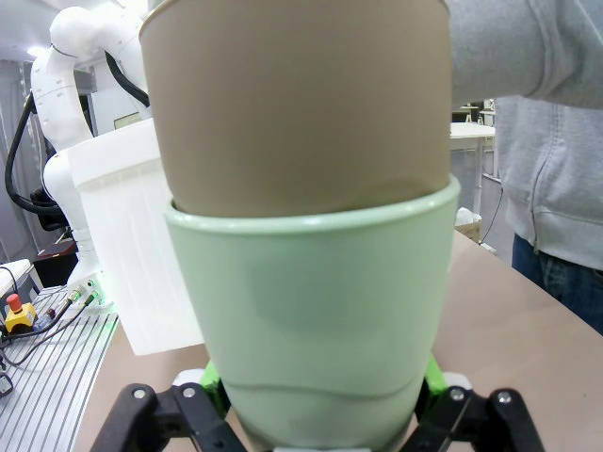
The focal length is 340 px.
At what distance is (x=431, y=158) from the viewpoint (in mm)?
63

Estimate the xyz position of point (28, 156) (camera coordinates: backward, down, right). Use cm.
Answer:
(-333.7, -105.4, -360.9)

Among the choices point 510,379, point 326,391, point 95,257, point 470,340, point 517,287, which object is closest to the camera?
point 326,391

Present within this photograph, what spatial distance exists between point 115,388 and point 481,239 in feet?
8.602

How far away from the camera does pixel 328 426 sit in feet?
0.261

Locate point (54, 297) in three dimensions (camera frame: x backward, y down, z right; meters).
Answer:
(-0.815, 0.183, -0.746)

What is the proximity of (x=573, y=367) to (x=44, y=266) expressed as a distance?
265.9 cm

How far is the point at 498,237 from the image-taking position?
7.723 ft

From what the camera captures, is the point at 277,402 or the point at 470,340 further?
the point at 470,340

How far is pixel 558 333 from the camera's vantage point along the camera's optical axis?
11.90 inches

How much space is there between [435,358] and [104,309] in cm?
75.6

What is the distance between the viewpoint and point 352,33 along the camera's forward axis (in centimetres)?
4.8

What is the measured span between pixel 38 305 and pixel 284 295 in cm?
107.3

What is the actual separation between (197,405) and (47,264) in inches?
99.25

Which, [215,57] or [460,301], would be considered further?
[460,301]

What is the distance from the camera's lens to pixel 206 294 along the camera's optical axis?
0.234ft

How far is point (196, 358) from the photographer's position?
0.372 m

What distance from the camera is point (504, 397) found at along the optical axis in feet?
0.267

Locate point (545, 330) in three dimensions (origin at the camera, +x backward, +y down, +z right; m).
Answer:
(-0.313, 0.111, 0.285)

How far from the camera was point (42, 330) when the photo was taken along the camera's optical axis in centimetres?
63.7

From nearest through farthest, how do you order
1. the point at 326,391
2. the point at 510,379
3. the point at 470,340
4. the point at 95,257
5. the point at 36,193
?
the point at 326,391
the point at 510,379
the point at 470,340
the point at 95,257
the point at 36,193

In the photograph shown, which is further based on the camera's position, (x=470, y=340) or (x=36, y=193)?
(x=36, y=193)

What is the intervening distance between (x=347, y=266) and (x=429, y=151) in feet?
0.092
